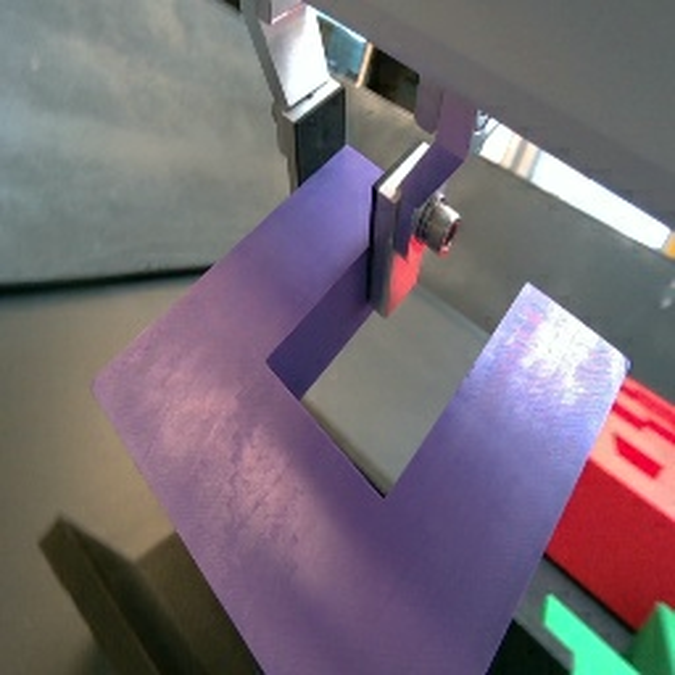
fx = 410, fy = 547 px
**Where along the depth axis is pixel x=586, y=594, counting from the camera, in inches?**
9.0 in.

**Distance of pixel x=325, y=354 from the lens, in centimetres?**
13.3 cm.

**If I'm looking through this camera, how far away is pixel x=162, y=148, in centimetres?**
31.0 cm.

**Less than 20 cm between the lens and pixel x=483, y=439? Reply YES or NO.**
YES.

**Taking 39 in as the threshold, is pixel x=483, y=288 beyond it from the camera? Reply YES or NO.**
NO.

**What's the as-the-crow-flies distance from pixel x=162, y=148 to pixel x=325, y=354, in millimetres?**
244 mm.

